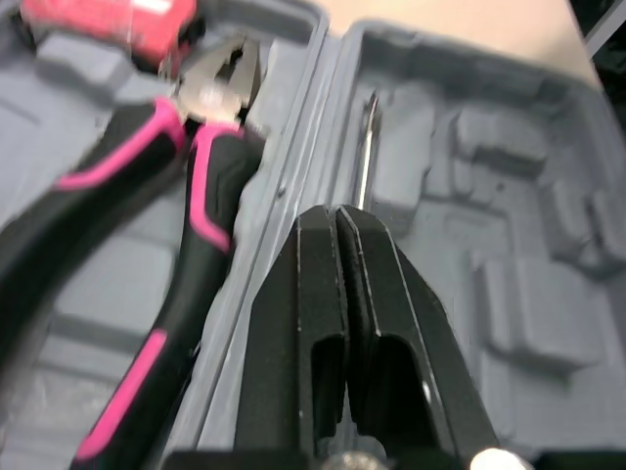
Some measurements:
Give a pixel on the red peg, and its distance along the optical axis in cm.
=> can't see any red peg
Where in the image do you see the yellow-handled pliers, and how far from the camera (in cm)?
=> not visible
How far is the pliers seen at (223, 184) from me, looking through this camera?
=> 11.2 centimetres
